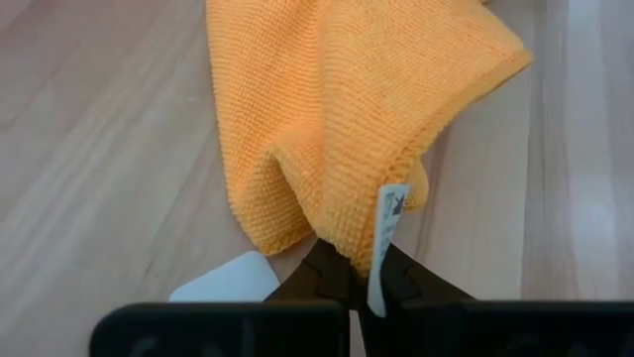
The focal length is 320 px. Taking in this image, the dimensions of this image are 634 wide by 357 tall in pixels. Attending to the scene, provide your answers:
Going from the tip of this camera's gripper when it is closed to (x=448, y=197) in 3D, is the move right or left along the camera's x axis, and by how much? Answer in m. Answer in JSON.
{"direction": "right", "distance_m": 0.047}

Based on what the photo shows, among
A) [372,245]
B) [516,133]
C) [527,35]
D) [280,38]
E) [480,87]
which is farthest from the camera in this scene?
[527,35]

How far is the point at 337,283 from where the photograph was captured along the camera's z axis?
0.065m

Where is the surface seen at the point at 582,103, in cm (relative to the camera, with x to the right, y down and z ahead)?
(14.9, -4.4, 17.9)

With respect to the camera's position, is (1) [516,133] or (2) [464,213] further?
(1) [516,133]

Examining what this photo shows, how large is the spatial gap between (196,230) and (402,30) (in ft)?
0.345

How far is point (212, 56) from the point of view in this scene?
134mm

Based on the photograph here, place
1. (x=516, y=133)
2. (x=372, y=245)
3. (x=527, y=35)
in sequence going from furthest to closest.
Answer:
1. (x=527, y=35)
2. (x=516, y=133)
3. (x=372, y=245)

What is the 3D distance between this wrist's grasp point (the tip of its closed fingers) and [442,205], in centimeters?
5.4

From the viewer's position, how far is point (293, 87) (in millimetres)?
122

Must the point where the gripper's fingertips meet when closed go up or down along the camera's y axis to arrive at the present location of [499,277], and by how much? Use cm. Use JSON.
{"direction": "down", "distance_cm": 2.1}

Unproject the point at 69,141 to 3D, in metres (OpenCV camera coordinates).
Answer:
(-0.095, -0.015, 0.121)

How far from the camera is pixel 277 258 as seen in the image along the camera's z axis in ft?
0.385

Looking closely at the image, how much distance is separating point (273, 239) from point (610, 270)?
153 mm

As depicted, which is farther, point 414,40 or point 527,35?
point 527,35

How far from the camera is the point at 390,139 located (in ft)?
0.293

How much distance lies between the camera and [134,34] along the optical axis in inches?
5.59

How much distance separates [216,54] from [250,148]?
0.149 feet

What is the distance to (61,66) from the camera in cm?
13.1

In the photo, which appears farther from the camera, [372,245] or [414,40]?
[414,40]

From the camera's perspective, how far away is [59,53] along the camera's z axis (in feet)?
0.434

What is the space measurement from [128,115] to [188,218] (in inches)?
1.99

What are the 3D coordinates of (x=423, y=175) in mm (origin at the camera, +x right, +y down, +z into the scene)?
(44, -3, 135)

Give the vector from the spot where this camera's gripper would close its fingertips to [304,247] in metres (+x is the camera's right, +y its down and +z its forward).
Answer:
(-0.016, 0.006, 0.010)

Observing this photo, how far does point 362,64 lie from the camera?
105 millimetres

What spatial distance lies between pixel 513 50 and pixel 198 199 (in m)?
0.129
